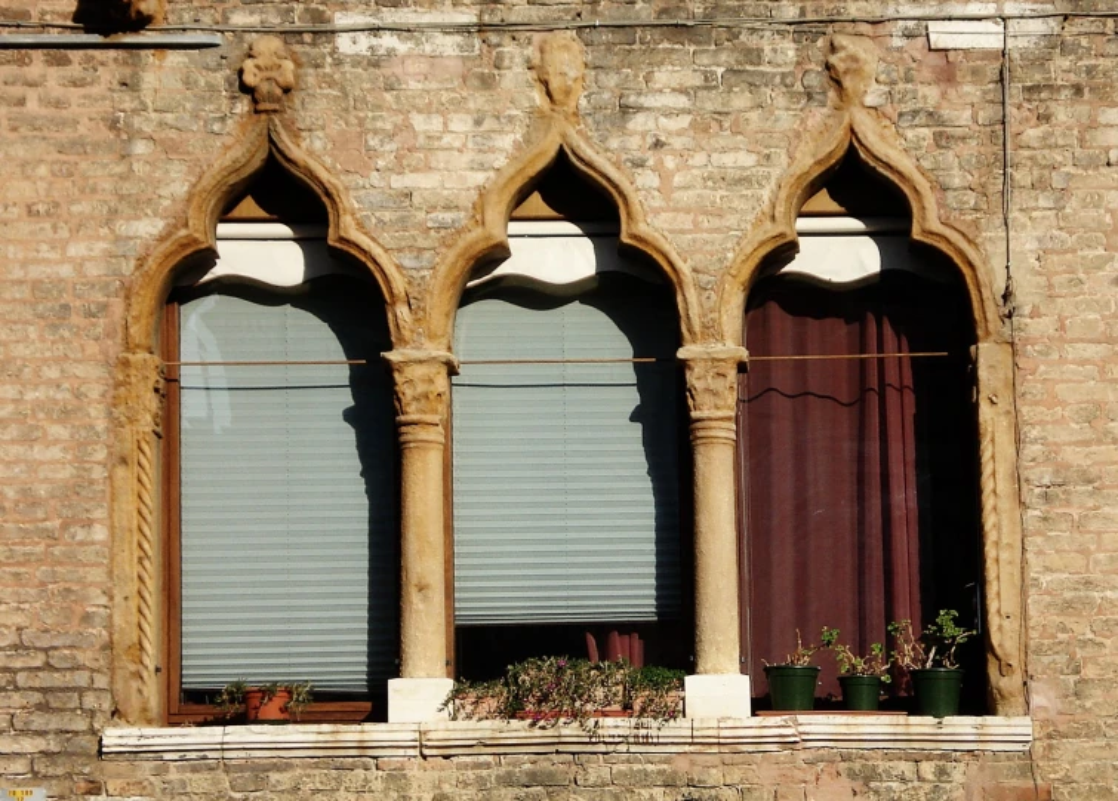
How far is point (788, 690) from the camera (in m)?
11.938
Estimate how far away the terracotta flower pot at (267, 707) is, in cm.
1205.5
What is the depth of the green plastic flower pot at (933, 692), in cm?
1181.2
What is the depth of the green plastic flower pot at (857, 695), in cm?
1195.3
